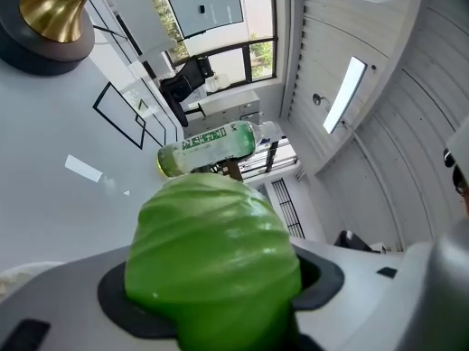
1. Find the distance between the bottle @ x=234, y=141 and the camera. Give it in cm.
22.1 centimeters, roughly.
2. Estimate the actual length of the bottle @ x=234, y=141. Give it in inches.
Somewhere around 8.7 inches.
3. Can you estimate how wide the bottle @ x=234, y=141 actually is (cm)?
5.7 centimeters or so.
